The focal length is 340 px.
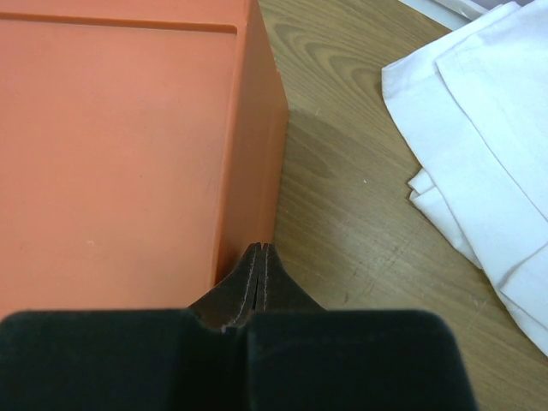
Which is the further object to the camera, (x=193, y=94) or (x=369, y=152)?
(x=369, y=152)

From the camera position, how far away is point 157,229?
4.85 inches

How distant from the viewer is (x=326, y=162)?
0.257 m

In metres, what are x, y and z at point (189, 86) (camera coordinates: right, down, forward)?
(-0.031, -0.043, 0.121)

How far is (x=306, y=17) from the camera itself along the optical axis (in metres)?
0.258

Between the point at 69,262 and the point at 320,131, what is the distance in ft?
0.621

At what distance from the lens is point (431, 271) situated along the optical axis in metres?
0.247

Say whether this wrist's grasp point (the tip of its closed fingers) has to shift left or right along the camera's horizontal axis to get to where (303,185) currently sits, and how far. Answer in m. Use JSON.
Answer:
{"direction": "right", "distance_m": 0.027}

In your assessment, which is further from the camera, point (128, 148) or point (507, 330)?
point (507, 330)

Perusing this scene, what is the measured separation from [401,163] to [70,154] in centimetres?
21.1

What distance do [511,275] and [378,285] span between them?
87mm

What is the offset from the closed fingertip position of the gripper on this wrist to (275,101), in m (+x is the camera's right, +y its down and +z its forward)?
(0.005, -0.078, 0.037)

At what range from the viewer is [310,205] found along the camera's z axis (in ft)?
0.848

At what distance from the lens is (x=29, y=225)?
128 mm

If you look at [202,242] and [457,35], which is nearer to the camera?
[202,242]

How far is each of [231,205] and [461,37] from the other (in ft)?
0.714

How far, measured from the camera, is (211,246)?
0.120m

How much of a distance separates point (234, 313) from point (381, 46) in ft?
0.801

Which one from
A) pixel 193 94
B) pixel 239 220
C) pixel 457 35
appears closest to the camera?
pixel 193 94

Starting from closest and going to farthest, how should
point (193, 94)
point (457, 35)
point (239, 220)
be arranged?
point (193, 94), point (239, 220), point (457, 35)

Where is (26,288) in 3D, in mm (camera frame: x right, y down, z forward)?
(-97, 31, 129)

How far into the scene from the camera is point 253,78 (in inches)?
5.18

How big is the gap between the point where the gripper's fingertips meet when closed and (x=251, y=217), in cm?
2.1

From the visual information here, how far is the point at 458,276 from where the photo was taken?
0.803 ft

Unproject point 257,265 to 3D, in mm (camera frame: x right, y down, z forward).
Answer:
(-7, 20, 117)

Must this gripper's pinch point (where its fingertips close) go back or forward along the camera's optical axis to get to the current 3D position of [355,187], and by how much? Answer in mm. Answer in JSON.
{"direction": "forward", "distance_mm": 105}

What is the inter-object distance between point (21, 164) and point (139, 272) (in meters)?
0.062
